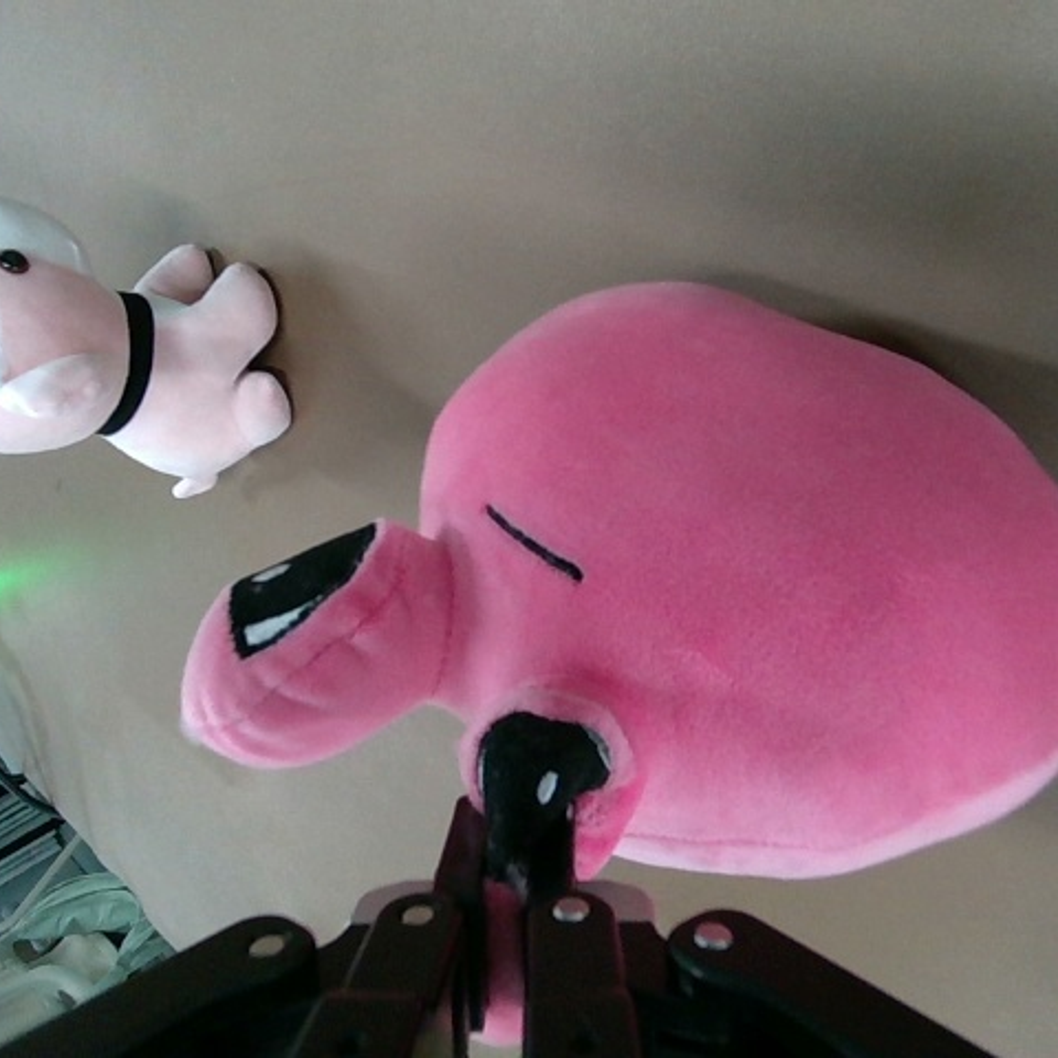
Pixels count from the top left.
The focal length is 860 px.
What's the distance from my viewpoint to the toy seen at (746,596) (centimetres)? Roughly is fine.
17 centimetres

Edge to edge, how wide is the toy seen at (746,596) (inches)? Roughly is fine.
6 inches

